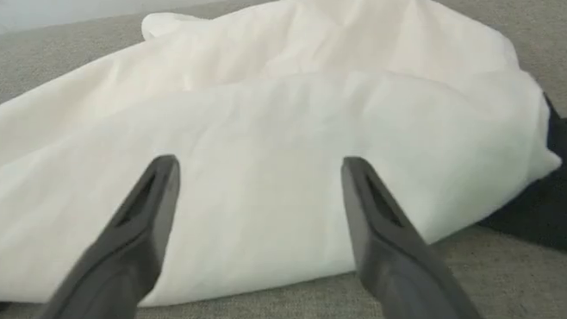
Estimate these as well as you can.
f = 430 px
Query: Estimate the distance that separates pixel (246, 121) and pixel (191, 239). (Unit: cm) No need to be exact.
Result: Approx. 5 centimetres
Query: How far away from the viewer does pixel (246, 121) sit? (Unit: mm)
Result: Approx. 188 millimetres
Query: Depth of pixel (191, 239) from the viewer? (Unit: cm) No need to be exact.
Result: Approx. 18 centimetres
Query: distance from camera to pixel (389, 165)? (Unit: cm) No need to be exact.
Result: Approx. 17 centimetres
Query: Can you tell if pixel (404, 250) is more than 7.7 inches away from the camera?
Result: No
